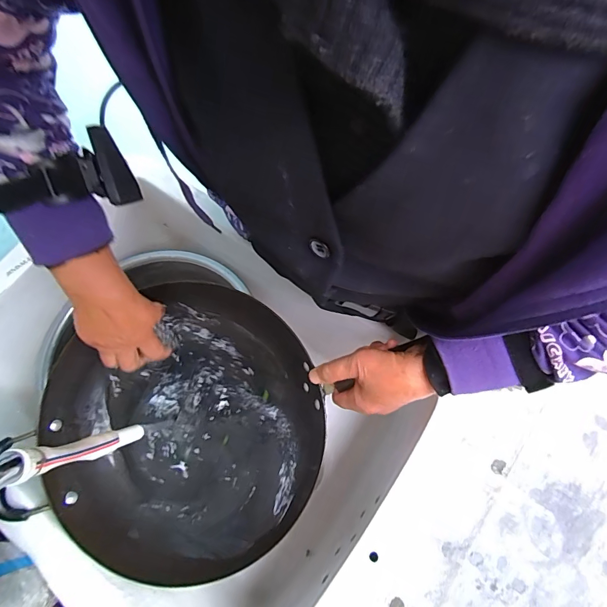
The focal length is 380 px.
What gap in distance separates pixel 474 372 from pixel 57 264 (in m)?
0.378

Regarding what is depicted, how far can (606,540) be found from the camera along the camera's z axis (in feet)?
1.371

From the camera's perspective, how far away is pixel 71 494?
1.420 feet

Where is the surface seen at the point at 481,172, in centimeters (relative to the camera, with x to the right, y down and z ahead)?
(5.9, -4.3, 12.6)

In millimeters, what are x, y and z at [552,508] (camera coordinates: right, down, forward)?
(284, 234, 433)

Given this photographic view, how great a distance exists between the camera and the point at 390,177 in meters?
0.136

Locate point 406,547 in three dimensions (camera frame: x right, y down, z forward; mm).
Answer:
(117, 277, 430)

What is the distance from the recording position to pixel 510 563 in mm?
415

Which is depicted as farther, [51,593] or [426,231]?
[51,593]

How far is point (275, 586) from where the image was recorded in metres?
0.519

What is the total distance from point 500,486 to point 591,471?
0.109 metres

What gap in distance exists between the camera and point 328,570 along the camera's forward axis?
15.52 inches

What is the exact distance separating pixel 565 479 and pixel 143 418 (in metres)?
0.510

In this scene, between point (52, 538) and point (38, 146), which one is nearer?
point (38, 146)

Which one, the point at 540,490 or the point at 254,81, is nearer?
the point at 254,81

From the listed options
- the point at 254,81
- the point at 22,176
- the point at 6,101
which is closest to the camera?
the point at 254,81

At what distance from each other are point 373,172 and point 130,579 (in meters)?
0.474

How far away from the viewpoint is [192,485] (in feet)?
1.508

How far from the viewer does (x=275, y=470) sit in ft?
1.454

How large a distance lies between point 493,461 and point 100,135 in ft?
1.798

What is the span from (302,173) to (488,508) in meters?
0.450

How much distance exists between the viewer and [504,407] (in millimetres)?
481

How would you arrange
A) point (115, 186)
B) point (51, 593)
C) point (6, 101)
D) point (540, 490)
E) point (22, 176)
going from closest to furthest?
point (6, 101)
point (22, 176)
point (115, 186)
point (51, 593)
point (540, 490)
